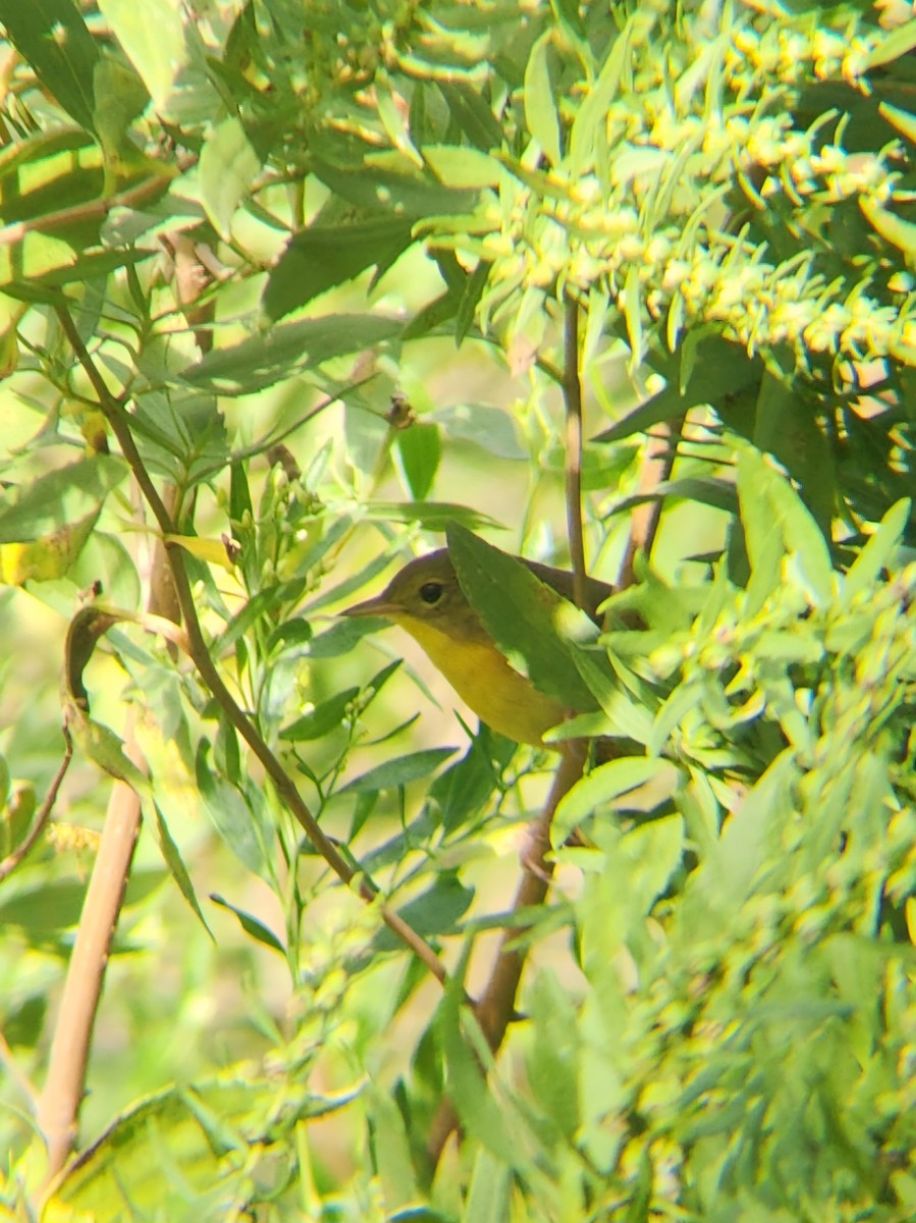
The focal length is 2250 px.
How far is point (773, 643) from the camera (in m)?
0.441
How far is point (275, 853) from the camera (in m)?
0.554
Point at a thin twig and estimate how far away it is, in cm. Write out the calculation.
Pixel: (217, 678)
Edges: (60, 311), (441, 980)
Span in the image = √((441 − 60)² + (980 − 311)²) = 770 px
True span ≈ 18.2 cm
Depth = focal length × true span / span in the image = 2250 × 18.2 / 770 = 53.2 cm
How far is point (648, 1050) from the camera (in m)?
0.410
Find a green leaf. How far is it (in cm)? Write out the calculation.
Pixel: (286, 351)
Edges: (176, 380), (396, 322)
Span in the image = √((396 − 176)² + (380 − 322)²) = 228 px
True span ≈ 5.2 cm
Depth = focal length × true span / span in the image = 2250 × 5.2 / 228 = 51.3 cm
